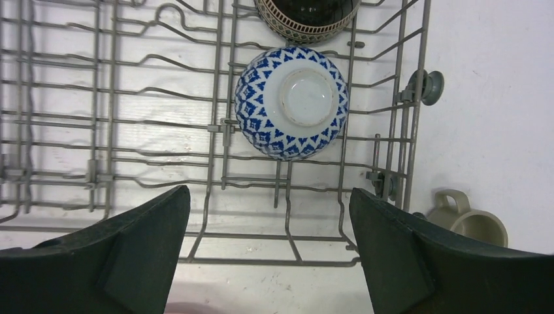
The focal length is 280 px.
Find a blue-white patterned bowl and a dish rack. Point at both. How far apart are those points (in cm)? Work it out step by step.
Blue-white patterned bowl: at (291, 93), depth ≈ 23.7 cm
Dish rack: at (106, 140), depth ≈ 28.5 cm
Offset in the image plane ≈ 18.8 cm
Depth offset = 28.5 - 23.7 = 4.8 cm
Straight-line distance = sqrt(offset in the image plane^2 + depth offset^2) = sqrt(18.8^2 + 4.8^2) = 19.4 cm
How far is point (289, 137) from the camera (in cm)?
25.0
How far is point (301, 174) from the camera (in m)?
0.31
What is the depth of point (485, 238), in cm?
29.9
